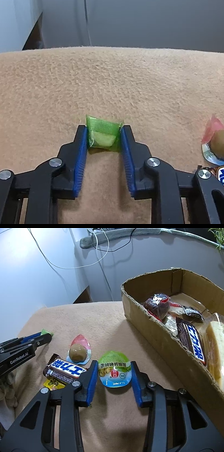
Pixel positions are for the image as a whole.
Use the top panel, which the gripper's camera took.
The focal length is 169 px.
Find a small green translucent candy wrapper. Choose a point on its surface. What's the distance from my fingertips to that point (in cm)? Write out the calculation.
Where the fingertips would meet: pixel (104, 131), depth ≈ 13.1 cm
Small green translucent candy wrapper: pixel (103, 134), depth ≈ 11.6 cm
Forward = object depth - fingertip depth = 11.6 - 13.1 = -1.5 cm
Right of the fingertips ≈ -0.1 cm
Down from the fingertips ≈ -0.1 cm
Straight-line distance = √(forward² + right² + down²) = √((-1.5)² + (-0.1)² + (-0.1)²) = 1.5 cm
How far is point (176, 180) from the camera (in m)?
0.06
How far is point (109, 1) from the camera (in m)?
0.52
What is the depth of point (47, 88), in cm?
14.8
